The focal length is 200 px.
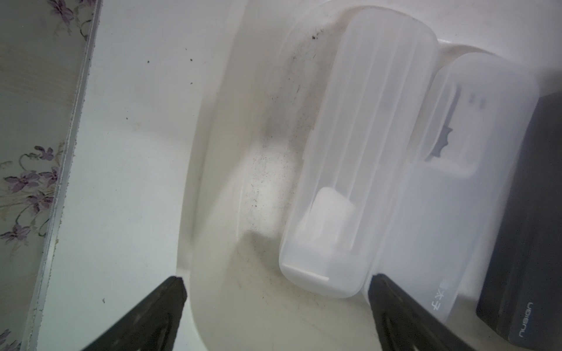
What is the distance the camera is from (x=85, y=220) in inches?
7.47

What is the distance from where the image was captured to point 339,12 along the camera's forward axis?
174 mm

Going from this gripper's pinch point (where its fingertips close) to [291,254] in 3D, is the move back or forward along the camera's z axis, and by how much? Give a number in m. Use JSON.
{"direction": "forward", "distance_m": 0.090}

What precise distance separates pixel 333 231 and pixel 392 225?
0.06 meters

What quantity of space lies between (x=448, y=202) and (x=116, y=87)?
32.2 centimetres

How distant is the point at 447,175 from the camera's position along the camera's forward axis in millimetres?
178

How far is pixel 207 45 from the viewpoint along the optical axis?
0.18m

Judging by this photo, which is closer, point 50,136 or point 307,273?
point 307,273

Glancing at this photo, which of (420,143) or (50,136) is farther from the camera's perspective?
(50,136)

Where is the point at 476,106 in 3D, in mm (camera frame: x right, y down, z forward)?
(176, -56, 174)

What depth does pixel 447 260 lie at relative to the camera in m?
0.18

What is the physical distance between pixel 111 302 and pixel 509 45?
16.91 inches

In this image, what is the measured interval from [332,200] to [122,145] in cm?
20.3

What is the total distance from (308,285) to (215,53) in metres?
0.22

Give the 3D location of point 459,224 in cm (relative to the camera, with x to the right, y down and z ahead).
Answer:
(16.4, 4.4, 17.9)

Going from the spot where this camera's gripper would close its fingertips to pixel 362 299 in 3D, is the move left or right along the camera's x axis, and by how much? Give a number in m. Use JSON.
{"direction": "right", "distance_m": 0.079}

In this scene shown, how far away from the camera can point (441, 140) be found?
0.18 meters

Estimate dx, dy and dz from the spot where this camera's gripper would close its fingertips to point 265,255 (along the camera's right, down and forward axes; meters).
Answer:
(-0.012, 0.022, 0.091)

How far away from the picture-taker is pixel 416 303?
0.237 ft

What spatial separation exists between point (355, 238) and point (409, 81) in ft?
0.46

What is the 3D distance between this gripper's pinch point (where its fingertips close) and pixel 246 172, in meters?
0.11

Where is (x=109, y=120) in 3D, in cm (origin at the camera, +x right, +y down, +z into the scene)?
(-16.0, -4.6, 18.5)

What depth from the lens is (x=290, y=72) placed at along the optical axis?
0.582 feet

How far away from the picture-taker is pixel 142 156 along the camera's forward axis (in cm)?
18.5

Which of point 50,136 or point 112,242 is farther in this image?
point 50,136
